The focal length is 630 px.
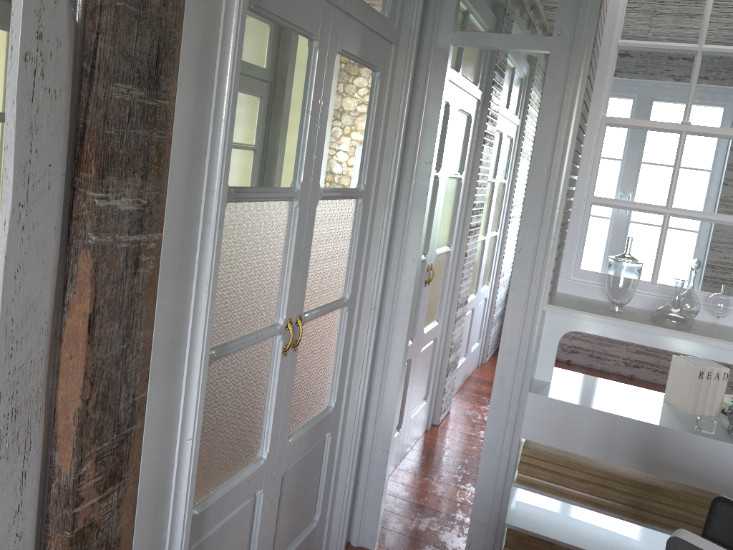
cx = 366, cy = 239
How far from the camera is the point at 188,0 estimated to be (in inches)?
47.6

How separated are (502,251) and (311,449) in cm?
351

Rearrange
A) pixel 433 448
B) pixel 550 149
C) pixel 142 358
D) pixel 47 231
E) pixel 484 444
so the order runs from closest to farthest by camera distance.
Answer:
1. pixel 47 231
2. pixel 142 358
3. pixel 550 149
4. pixel 484 444
5. pixel 433 448

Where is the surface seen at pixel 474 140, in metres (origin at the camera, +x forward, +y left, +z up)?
(3.83, -0.66, 0.60)

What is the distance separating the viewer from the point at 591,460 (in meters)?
2.46

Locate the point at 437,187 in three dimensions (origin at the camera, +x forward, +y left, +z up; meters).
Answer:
(3.28, -0.37, 0.27)

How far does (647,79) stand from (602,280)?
2.72 feet

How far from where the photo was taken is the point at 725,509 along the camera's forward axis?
164 centimetres

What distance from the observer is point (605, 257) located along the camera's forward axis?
264 centimetres

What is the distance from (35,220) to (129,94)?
27 cm

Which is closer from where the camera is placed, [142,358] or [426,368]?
[142,358]

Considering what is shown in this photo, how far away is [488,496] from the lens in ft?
8.28

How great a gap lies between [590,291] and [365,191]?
1.06m

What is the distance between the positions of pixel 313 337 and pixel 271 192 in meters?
0.66

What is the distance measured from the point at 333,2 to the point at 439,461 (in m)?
2.71

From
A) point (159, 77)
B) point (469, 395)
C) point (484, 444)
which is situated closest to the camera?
point (159, 77)

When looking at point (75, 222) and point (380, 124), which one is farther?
point (380, 124)

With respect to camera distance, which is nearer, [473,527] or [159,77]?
[159,77]

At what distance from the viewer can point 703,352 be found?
7.80 feet

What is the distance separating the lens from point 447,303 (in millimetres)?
3947

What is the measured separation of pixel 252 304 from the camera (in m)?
1.76

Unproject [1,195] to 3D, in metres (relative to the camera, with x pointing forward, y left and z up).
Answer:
(3.69, 2.13, 0.25)

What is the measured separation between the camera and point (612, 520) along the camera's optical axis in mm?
2646
